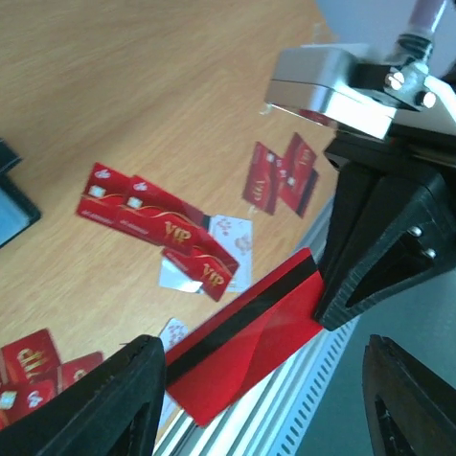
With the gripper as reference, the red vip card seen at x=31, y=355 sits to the left.
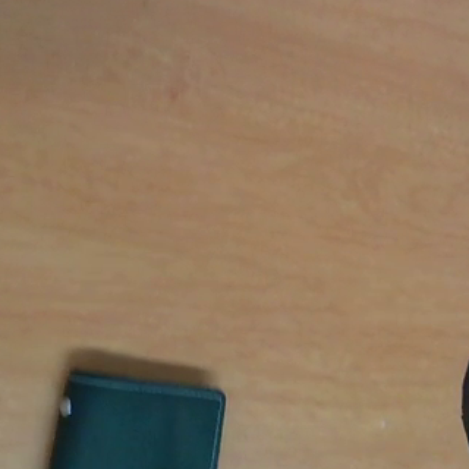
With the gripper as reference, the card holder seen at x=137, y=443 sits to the left.
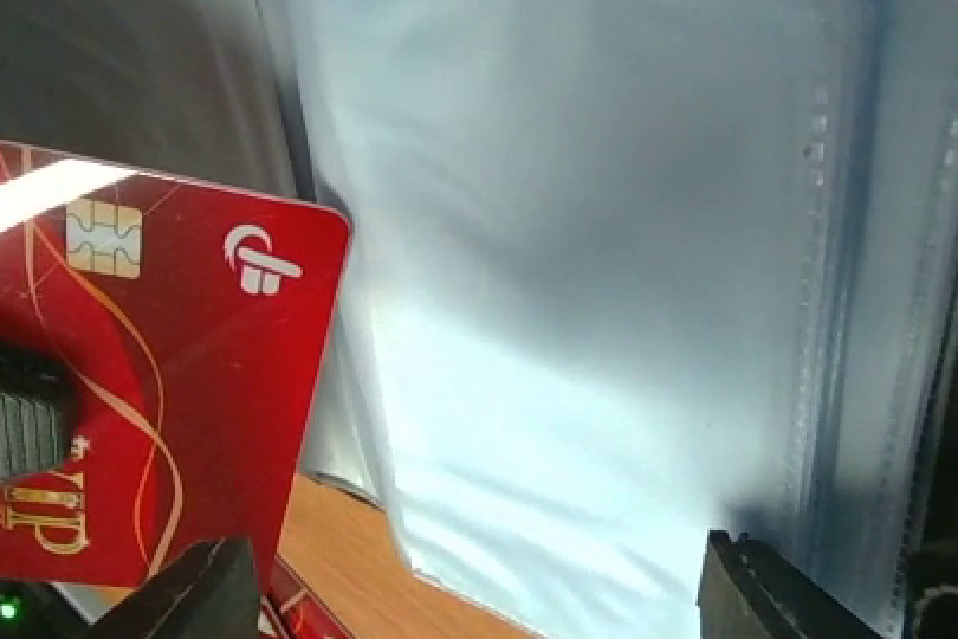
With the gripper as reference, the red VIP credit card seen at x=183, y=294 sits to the left.
